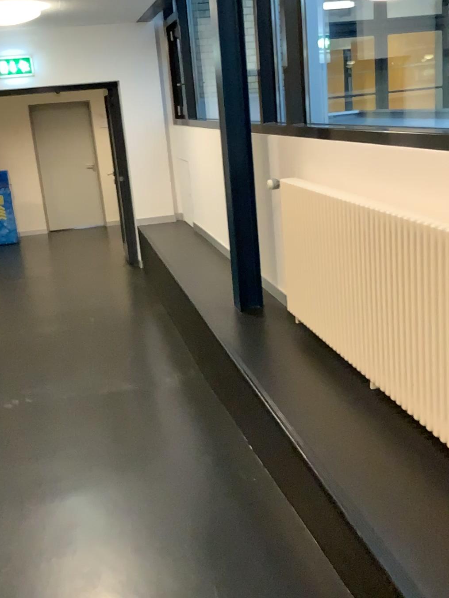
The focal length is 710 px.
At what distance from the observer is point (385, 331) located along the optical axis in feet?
8.88

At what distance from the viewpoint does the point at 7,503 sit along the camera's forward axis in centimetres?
315

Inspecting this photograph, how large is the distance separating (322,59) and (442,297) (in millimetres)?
2163

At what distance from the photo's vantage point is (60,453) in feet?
11.9

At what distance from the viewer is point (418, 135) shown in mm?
2508

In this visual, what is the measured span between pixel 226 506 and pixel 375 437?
27.9 inches

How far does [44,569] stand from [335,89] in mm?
3077

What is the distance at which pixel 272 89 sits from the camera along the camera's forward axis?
3.96m

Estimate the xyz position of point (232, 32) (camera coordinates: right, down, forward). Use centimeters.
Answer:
(5, -154, 406)

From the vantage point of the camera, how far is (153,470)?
335 cm

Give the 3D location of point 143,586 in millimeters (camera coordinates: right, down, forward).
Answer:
(-277, 984, 2450)

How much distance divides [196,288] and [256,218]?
2.49ft

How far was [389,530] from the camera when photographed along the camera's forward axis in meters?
2.13

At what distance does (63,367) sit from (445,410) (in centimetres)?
324

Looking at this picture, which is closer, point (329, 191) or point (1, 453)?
point (329, 191)

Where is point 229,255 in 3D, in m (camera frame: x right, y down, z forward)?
(0.03, -0.28, 4.45)

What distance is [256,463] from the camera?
326 cm

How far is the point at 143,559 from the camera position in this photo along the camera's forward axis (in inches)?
103

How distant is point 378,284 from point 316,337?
3.23 feet
